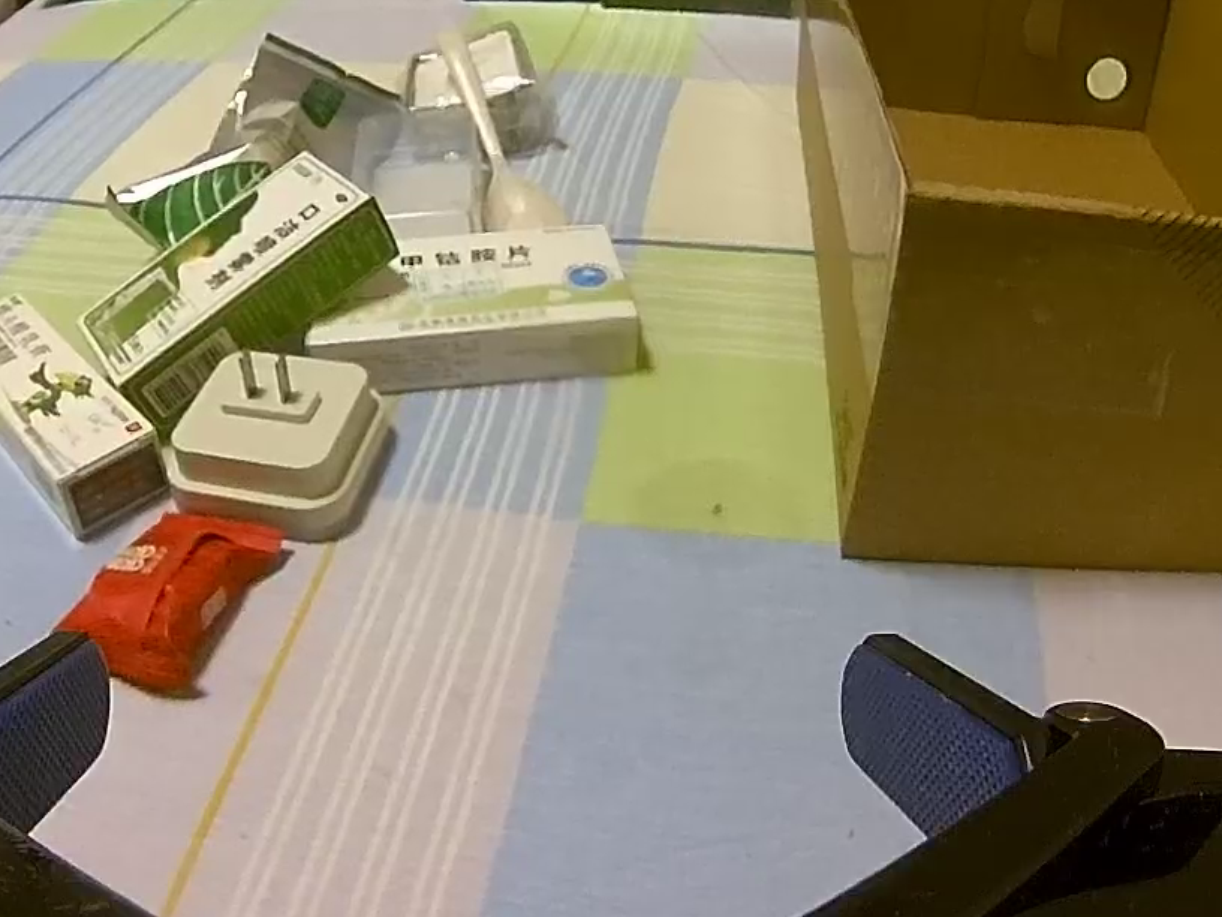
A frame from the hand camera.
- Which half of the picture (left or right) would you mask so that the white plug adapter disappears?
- left
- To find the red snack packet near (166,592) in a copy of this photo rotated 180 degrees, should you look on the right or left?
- right
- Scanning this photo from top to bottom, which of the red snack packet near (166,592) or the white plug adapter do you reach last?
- the red snack packet
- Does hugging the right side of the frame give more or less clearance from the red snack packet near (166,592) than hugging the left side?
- more
